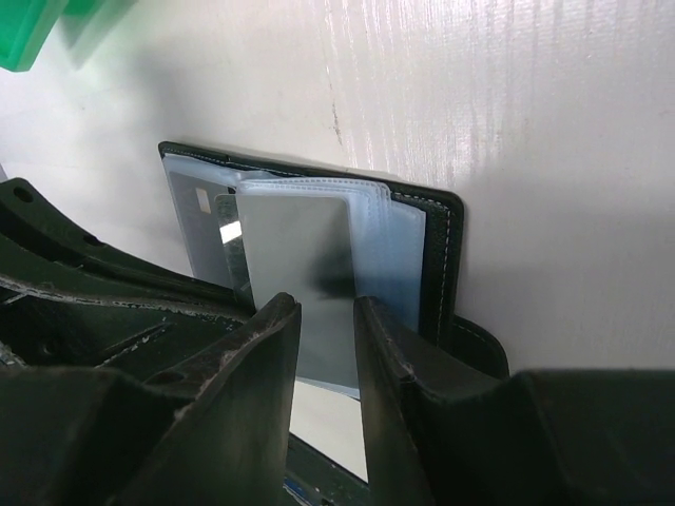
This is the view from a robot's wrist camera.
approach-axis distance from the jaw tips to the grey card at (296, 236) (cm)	2.0
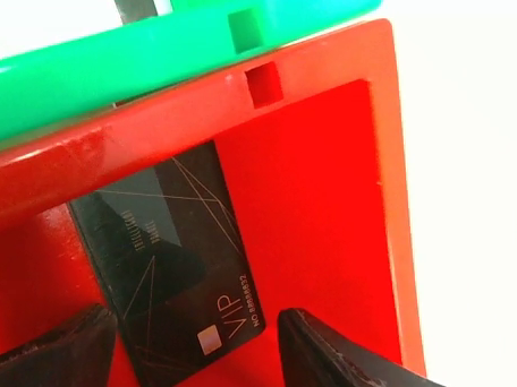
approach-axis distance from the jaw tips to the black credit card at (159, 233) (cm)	2.4
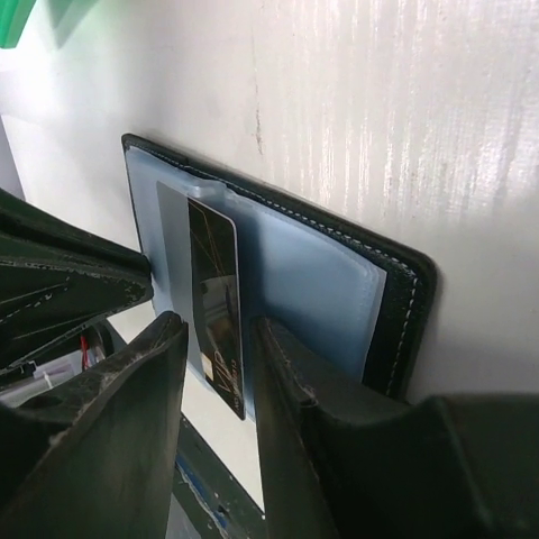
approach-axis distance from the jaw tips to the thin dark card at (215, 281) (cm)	1.0
